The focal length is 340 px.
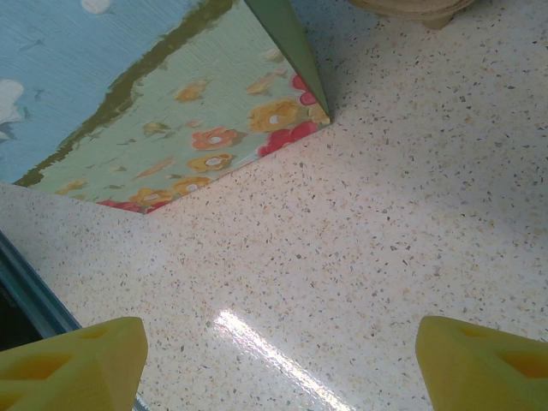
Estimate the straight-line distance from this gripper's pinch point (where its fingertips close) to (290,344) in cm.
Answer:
17.4

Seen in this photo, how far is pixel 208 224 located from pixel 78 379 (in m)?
0.245

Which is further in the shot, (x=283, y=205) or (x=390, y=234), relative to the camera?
(x=283, y=205)

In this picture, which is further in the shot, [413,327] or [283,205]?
[283,205]

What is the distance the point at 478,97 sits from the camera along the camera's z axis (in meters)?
0.225

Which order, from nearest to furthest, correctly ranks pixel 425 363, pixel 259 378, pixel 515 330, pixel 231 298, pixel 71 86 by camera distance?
pixel 425 363 < pixel 71 86 < pixel 515 330 < pixel 259 378 < pixel 231 298

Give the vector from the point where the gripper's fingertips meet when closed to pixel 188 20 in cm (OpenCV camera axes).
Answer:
(-4.0, -11.9, 5.6)

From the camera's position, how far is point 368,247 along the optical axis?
0.788ft

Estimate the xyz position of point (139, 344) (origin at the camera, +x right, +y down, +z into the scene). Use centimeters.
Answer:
(-3.7, 3.7, 9.0)

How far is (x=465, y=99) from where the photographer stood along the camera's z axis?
0.751 ft

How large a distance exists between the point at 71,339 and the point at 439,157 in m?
0.231

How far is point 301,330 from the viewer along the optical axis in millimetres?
251

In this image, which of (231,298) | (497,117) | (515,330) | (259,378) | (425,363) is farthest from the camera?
(231,298)

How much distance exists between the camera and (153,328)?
314 millimetres

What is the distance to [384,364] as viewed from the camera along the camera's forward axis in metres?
0.222

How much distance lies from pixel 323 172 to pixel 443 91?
10.3 cm

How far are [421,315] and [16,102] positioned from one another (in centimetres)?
26.3

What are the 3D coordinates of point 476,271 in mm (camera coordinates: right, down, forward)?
(126, 39, 208)

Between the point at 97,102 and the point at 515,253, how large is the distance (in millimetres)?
258

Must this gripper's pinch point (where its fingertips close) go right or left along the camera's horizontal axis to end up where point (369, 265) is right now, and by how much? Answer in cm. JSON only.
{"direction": "right", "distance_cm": 6.6}

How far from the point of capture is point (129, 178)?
268 mm

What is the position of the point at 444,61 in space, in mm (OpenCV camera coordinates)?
(122, -107, 239)

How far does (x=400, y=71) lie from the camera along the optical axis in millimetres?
253

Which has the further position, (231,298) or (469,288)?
(231,298)

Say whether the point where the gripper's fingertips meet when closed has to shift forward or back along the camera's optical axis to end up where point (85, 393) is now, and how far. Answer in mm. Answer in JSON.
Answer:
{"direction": "back", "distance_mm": 27}

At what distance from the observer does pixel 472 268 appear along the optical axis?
21.0cm

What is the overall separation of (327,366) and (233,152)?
0.583ft
